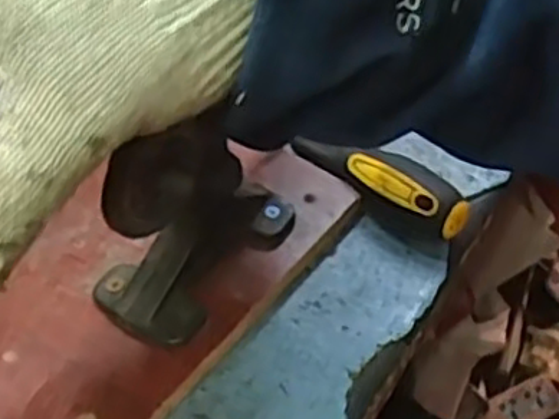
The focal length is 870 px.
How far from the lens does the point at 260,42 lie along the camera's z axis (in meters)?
0.243

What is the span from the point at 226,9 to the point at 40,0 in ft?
0.156

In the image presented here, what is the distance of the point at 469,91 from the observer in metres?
0.276

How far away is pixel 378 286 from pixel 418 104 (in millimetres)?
171

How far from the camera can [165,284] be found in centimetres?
41.1

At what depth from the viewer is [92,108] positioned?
24.2cm

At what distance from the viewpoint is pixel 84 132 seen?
0.244 meters

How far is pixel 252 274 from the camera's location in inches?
16.91

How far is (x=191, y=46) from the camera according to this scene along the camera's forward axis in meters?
0.242

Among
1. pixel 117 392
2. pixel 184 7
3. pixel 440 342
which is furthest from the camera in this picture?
pixel 440 342

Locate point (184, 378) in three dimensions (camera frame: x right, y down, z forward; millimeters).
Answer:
(-40, 74, 396)

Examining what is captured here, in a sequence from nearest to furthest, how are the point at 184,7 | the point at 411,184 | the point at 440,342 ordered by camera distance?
the point at 184,7
the point at 411,184
the point at 440,342

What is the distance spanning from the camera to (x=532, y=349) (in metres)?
1.260

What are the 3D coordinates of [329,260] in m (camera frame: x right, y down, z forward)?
(0.026, 0.026, 0.445)

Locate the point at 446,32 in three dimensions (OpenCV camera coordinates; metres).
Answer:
(0.052, -0.055, 0.264)

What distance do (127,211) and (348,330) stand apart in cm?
14.9

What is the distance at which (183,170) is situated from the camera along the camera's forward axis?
1.024 ft

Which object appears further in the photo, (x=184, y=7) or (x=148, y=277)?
(x=148, y=277)

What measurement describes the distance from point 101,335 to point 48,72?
0.194 m

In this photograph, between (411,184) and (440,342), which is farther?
(440,342)

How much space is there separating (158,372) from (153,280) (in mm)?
41

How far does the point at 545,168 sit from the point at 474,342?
0.727 meters
